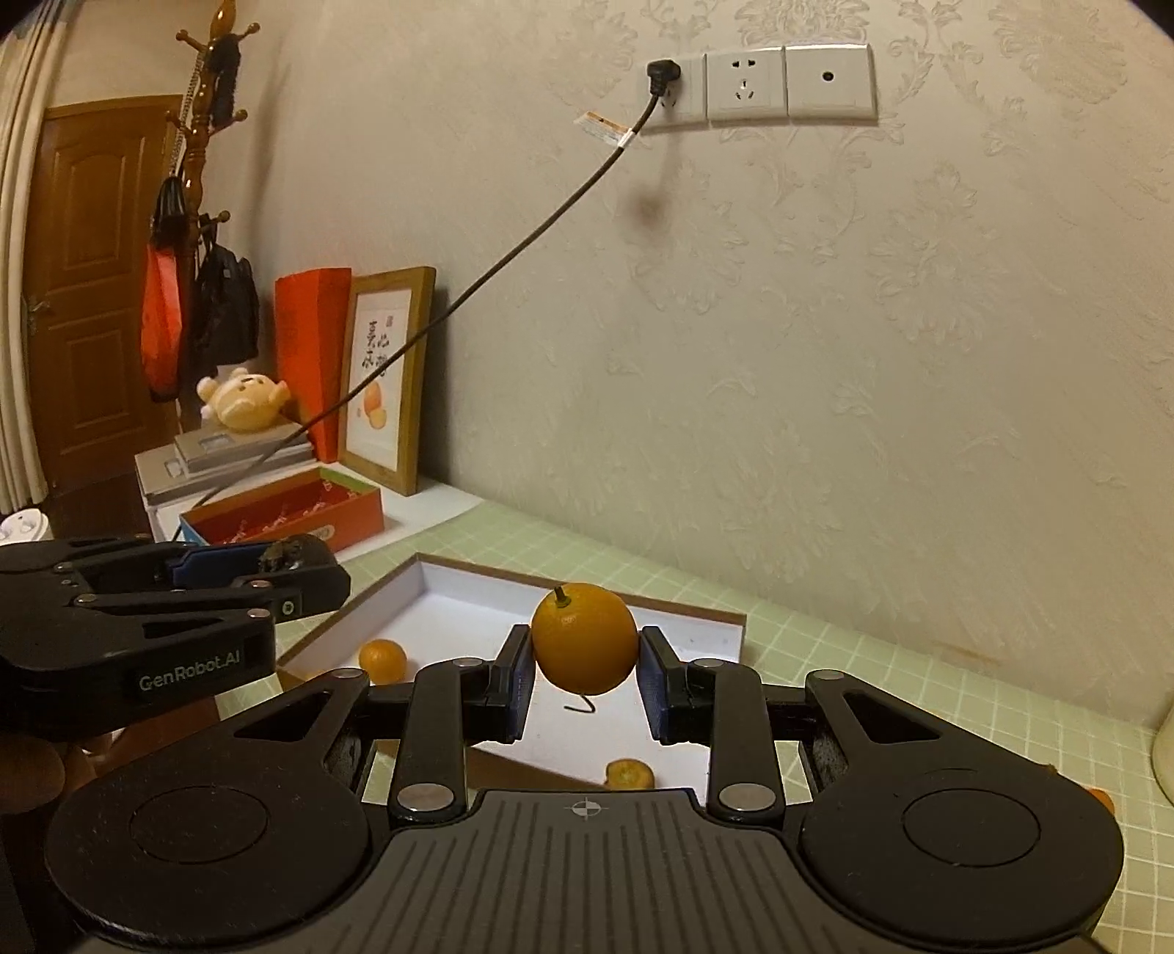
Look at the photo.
Set the gripper width for the small orange fruit at (585, 637): how wide is it? Measure in inches. No need to be exact.
Just about 1 inch.
How much distance separates the camera from the shallow white box at (442, 607)? Measure in inches. No need to be exact.
Somewhere near 21 inches.
How far is the small orange fruit at (585, 637) from where the picture was taken? Measure in inches. No need to be exact.
The small orange fruit at (585, 637) sits about 5 inches away.
Could you estimate how far the red box at (234, 521) is from the camera? Measure in inches. No need to be exact.
Approximately 26 inches.
